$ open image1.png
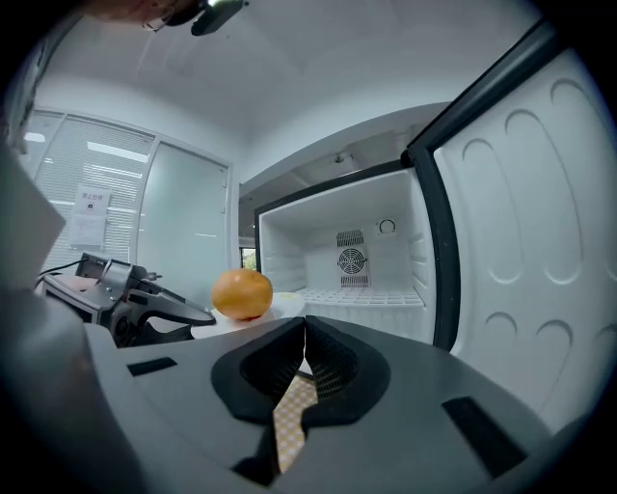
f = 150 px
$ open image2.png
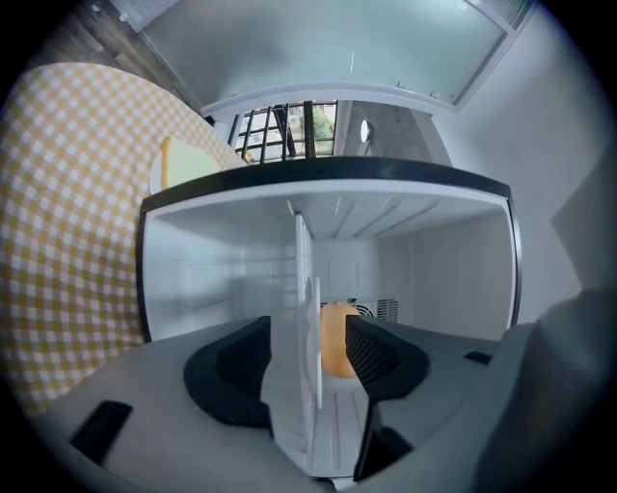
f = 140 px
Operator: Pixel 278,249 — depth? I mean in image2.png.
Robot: I'd estimate 30.0 centimeters.
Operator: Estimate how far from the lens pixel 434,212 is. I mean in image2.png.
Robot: Somewhere near 12.6 centimeters.
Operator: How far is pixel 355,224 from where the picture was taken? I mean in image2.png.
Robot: I'd estimate 17.8 centimeters.
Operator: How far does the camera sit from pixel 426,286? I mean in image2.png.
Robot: Close to 23.1 centimeters.
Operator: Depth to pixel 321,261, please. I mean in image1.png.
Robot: Around 52.2 centimeters.
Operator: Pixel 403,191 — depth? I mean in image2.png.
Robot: Pixel 403,191 sits about 9.4 centimeters away.
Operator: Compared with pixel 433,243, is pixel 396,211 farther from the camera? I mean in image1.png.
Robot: Yes.
